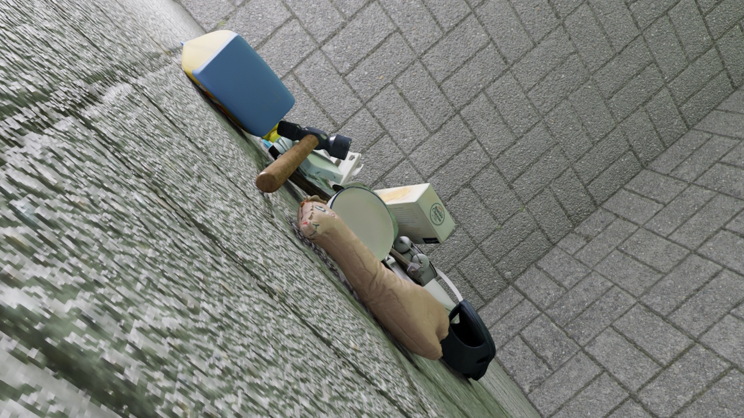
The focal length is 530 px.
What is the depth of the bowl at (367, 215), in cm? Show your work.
Opposite edges: (339, 189), (393, 246)
True span parallel to the image plane: about 13.9 cm
Span in pixels = sqrt((393 - 339)^2 + (246 - 189)^2) = 79 px
Depth = focal length * true span / span in pixels = 530 * 13.9 / 79 = 93.3 cm
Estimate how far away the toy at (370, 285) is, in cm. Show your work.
Opposite edges: (298, 209), (440, 342)
True span parallel to the image plane: about 26.0 cm
Span in pixels = sqrt((440 - 298)^2 + (342 - 209)^2) = 195 px
Depth = focal length * true span / span in pixels = 530 * 26.0 / 195 = 70.7 cm
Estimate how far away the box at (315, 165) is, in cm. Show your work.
Opposite edges: (268, 143), (341, 184)
True span parallel to the image plane: about 14.8 cm
Span in pixels = sqrt((341 - 268)^2 + (184 - 143)^2) = 84 px
Depth = focal length * true span / span in pixels = 530 * 14.8 / 84 = 93.4 cm
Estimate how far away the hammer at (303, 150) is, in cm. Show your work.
Opposite edges: (276, 127), (348, 151)
True span parallel to the image plane: about 11.2 cm
Span in pixels = sqrt((348 - 276)^2 + (151 - 127)^2) = 76 px
Depth = focal length * true span / span in pixels = 530 * 11.2 / 76 = 78.1 cm
